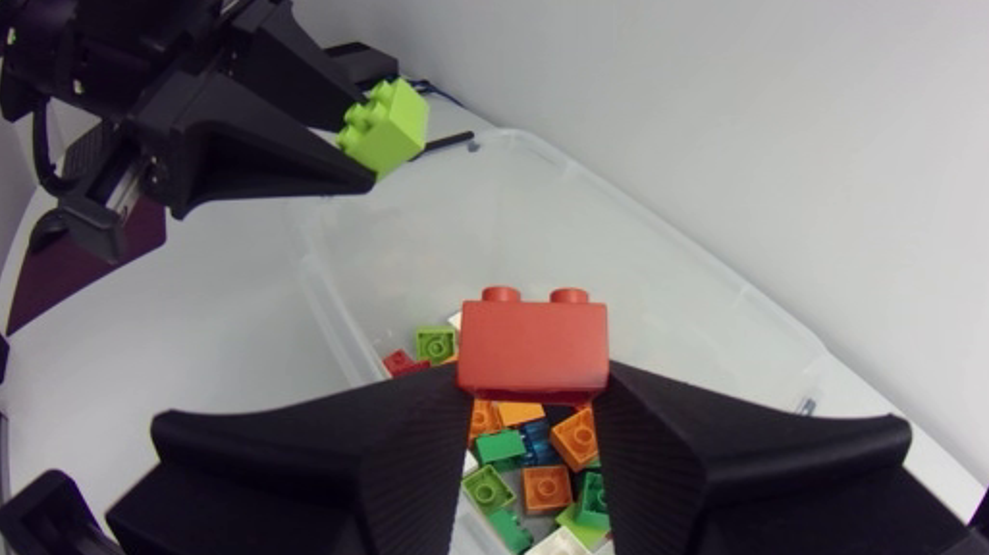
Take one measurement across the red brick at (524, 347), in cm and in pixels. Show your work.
True span ≈ 3.1 cm
Endpoints: (457, 347), (608, 347)
Span in pixels = 608 - 457 = 151 px
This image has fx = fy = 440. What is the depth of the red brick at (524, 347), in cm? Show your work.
Depth = focal length · true span / span in pixels = 440 · 3.1 / 151 = 9.0 cm
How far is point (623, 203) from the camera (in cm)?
26.8
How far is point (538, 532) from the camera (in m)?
0.247
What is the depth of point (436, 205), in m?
0.316
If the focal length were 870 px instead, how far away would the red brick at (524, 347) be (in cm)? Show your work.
Depth = focal length · true span / span in pixels = 870 · 3.1 / 151 = 17.9 cm
